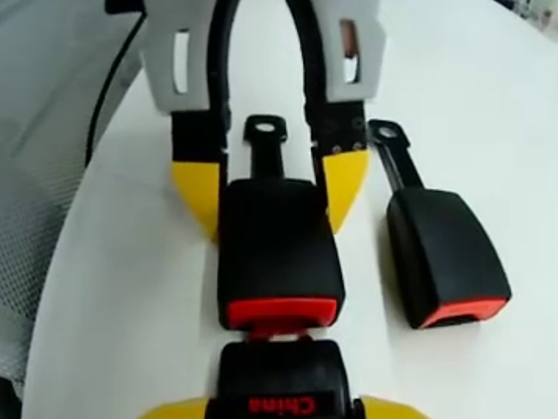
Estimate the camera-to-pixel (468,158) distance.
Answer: Somewhere near 9.0 in.
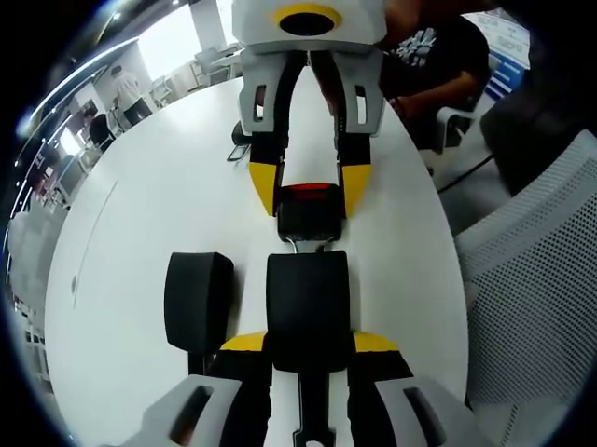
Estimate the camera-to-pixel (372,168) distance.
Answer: Somewhere near 7.3 in.
